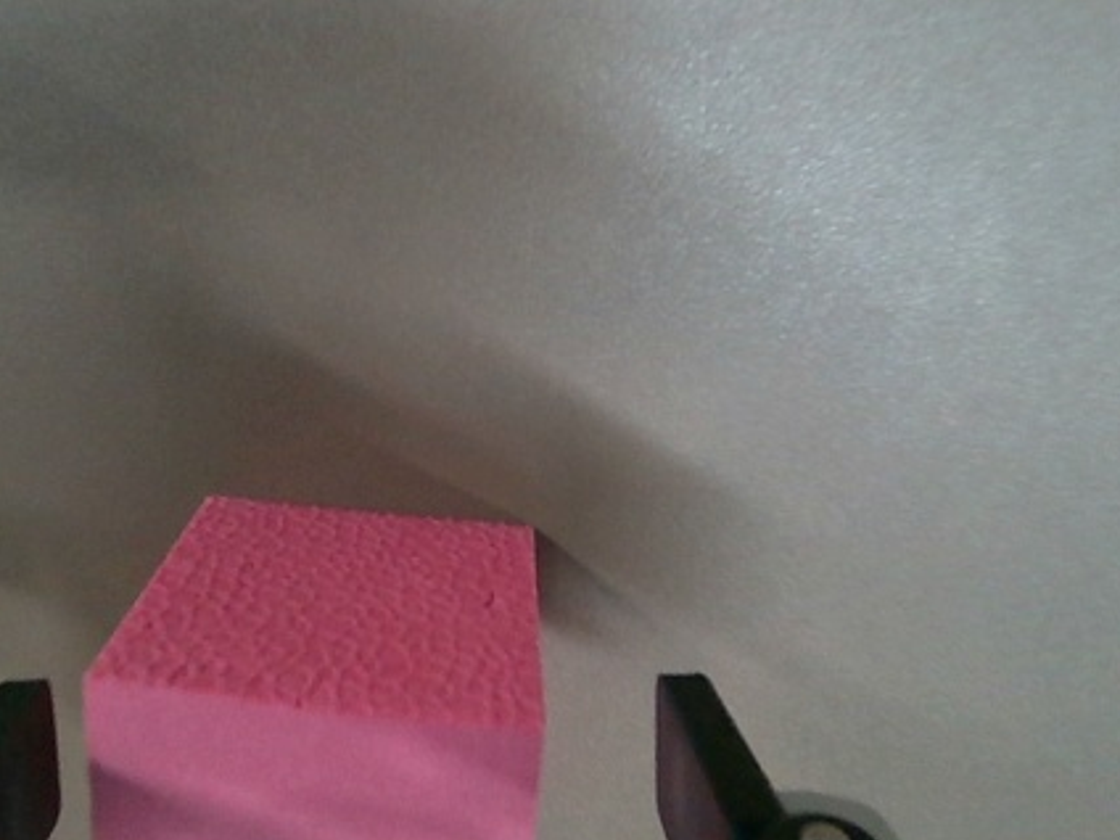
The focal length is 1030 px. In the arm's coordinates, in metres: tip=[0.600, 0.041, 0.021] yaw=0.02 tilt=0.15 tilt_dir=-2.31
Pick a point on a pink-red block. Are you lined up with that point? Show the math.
Pink-red block: at (326, 711)
Going straight down, the gripper lands at: (358, 690)
Offset right in the picture: about 0.003 m
Offset up in the picture: about 0.022 m, after correcting for the viewing angle (in raw pixels, the point is below the landing spot)
Picture right, in the arm's axes = (cos(yaw), sin(yaw)) = (cos(0.02), sin(0.02)) = (1.000, 0.020)
Picture up, in the arm's axes = (-sin(yaw), cos(yaw)) = (-0.020, 1.000)
Move = offset right * picture right + offset up * picture up = 0.003 * (1.000, 0.020) + 0.022 * (-0.020, 1.000) = (0.003, 0.022) m
Goal = tip + move = (0.600, 0.041) + (0.003, 0.022) = (0.603, 0.063) m
Length of the move = sqrt(0.003^2 + 0.022^2) = 0.022 m
Lined up (within 0.02 m)? 0.022 >= 0.02, so no
